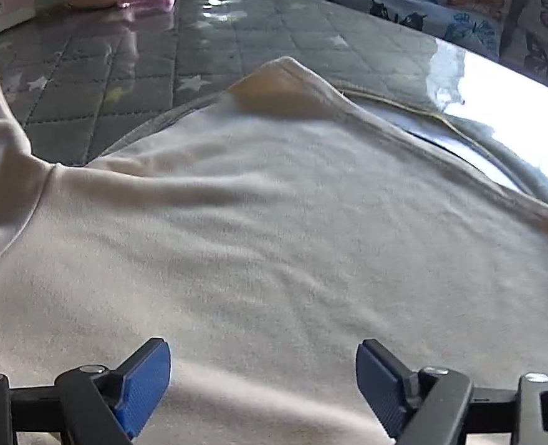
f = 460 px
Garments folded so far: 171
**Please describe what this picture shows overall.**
A large piece of cream or beige fabric, which looks like a garment, is spread over a shiny grey surface with a quilted pattern and small stars. Two gripper fingers with blue pads reach in from the bottom corners. Some patterned fabric is partly visible at the upper right.

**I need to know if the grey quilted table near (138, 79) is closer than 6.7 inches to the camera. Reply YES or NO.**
NO

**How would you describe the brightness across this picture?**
Uneven, with bright glare at the upper right.

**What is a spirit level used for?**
A spirit level is used to check whether a surface is perfectly horizontal or vertical.

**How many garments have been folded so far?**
So far, 171 garments have been folded.

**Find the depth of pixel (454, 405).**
around 3.0 inches

